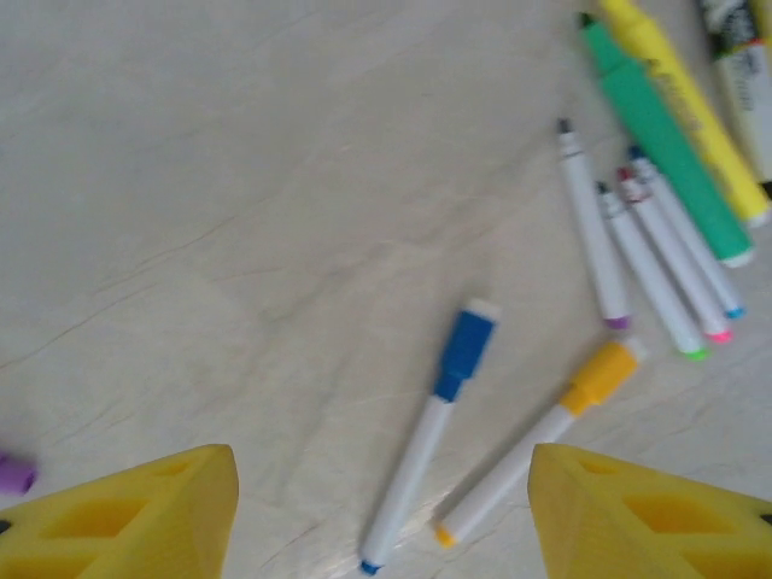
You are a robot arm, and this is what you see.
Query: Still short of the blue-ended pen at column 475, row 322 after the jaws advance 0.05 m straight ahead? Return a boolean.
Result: True
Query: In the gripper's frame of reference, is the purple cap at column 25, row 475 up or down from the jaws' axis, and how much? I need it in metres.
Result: Down by 0.05 m.
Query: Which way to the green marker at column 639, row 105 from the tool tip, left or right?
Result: Right.
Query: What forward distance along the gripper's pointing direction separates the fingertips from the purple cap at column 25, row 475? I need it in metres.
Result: 0.05 m.
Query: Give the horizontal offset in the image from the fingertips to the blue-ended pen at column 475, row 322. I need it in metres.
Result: Right by 0.04 m.
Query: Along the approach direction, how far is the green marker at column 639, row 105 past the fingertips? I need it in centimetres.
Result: 13 cm.
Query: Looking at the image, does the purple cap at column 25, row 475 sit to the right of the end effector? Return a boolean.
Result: False
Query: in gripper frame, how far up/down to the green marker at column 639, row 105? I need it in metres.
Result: Up by 0.06 m.
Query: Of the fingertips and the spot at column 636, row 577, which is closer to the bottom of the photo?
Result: The spot at column 636, row 577.
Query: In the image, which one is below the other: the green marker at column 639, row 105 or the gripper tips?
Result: The gripper tips.
